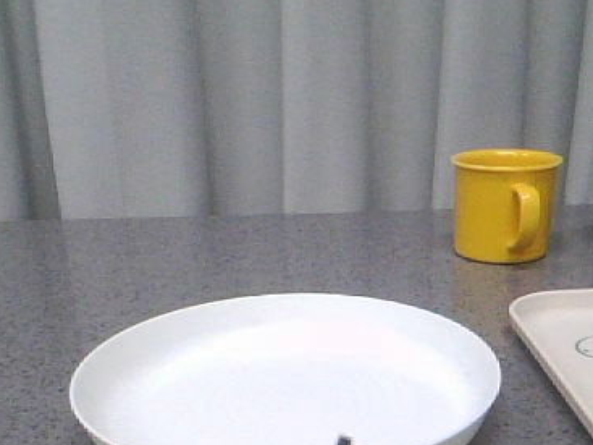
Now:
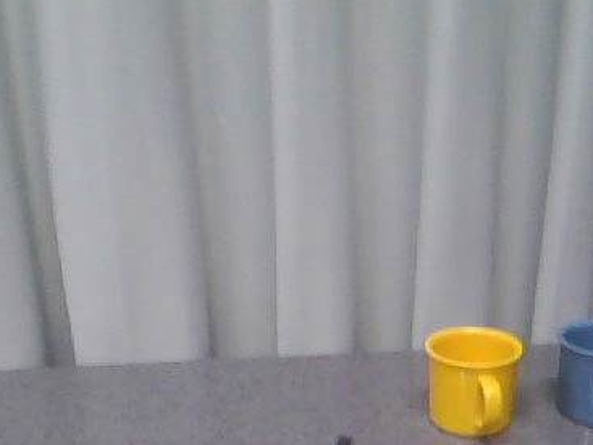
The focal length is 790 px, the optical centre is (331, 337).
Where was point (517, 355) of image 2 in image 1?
[556, 166]
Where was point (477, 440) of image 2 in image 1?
[509, 266]
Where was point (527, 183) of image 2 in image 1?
[563, 14]
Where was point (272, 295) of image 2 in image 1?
[278, 143]
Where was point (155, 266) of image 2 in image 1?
[149, 102]
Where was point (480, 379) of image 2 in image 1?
[515, 186]
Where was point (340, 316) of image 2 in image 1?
[353, 168]
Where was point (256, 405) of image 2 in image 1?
[258, 245]
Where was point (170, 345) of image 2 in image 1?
[165, 198]
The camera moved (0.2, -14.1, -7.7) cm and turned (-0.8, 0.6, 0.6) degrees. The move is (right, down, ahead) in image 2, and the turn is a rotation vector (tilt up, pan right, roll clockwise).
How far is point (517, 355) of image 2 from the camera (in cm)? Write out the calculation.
Same point in image 1: (556, 166)
Lens distortion: small
Corrected for the turn = (556, 166) rotated by (0.8, -0.6, -0.6) degrees = (546, 153)
Parallax in y = 153 − 355 = -202 px
Pixels from centre = 153 − 337 = -184 px
Depth = (focal length × move down − pixels from centre × move ahead) / parallax = (790 × (-14.1) − (-184) × (-7.7)) / (-202) = (-11139 − 1416.8) / (-202) = -12555.8 / (-202) = 62.2 cm
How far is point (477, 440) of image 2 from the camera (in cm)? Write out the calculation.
Same point in image 1: (509, 266)
Lens distortion: small
Corrected for the turn = (509, 266) rotated by (0.8, -0.6, -0.6) degrees = (500, 253)
Parallax in y = 253 − 440 = -187 px
Pixels from centre = 253 − 337 = -84 px
Depth = (focal length × move down − pixels from centre × move ahead) / parallax = (790 × (-14.1) − (-84) × (-7.7)) / (-187) = (-11139 − 646.8) / (-187) = -11785.8 / (-187) = 63.0 cm
